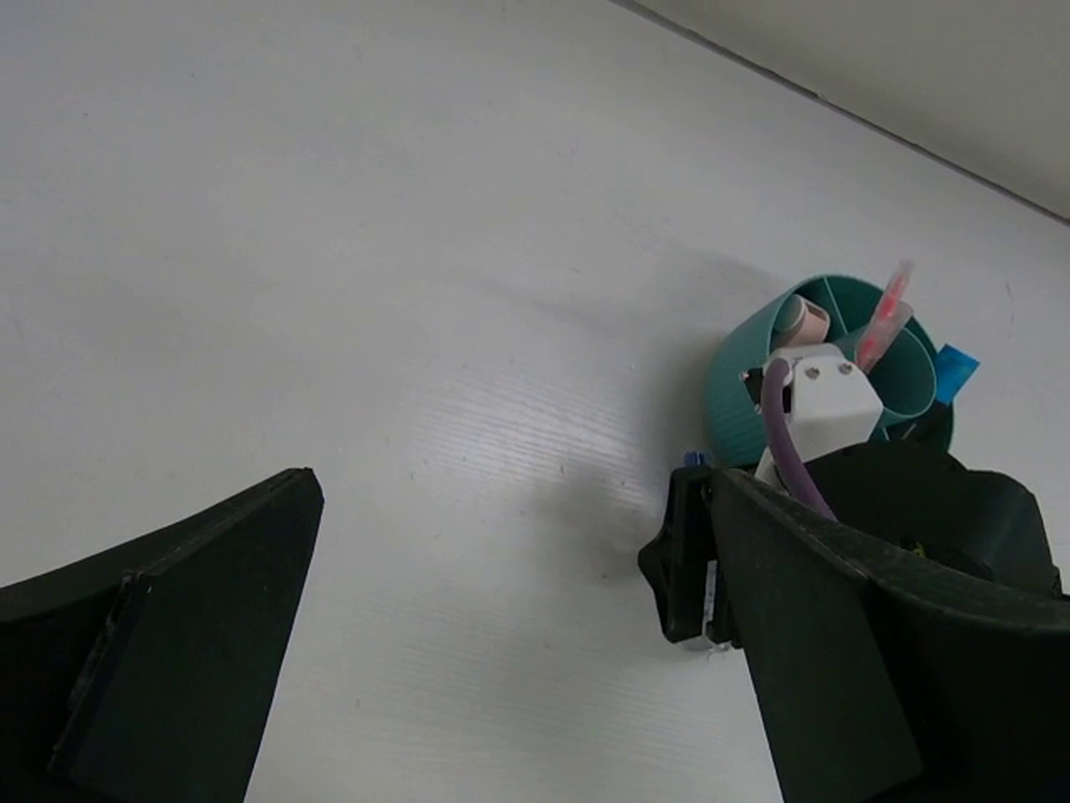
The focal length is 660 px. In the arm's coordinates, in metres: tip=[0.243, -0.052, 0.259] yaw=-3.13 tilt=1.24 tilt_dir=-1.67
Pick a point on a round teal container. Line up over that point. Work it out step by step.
Round teal container: at (905, 380)
Going straight down, the gripper lands at: (390, 576)
Error right in the picture ~ 0.299 m
Error up in the picture ~ 0.118 m
Picture right, in the arm's axes = (cos(yaw), sin(yaw)) = (cos(-3.13), sin(-3.13)) = (-1.000, -0.012)
Picture up, in the arm's axes = (-sin(yaw), cos(yaw)) = (0.012, -1.000)
Move = error right * picture right + error up * picture up = 0.299 * (-1.000, -0.012) + 0.118 * (0.012, -1.000) = (-0.298, -0.122) m
New position = tip + move = (0.243, -0.052) + (-0.298, -0.122) = (-0.055, -0.174) m
Distance to move = sqrt((-0.298)**2 + (-0.122)**2) = 0.322 m
Already lined up (within 0.02 m)? 0.322 >= 0.02, so no
